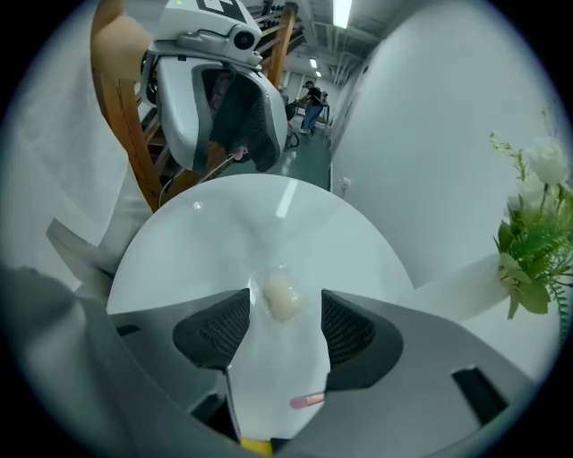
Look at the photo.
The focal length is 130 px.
Estimate the distance from the camera to the surface at (384, 208). Use cm. It's 53.2 centimetres away.
Estimate the distance from the camera to the surface at (320, 335). Use cm. It's 14.7 centimetres away.
Estimate the distance from the camera to the surface at (166, 223). Use cm. It's 19.2 centimetres away.
Estimate the distance from the camera to the surface at (299, 200). Use cm. It's 29.1 centimetres away.
Estimate the distance from the camera to the surface at (289, 238). Use cm. It's 22.9 centimetres away.
Estimate the distance from the camera to the surface at (344, 280). Use cm. It's 20.1 centimetres away.
What's the range from the camera to the surface at (402, 235) (cm)? 38.2 centimetres or so.
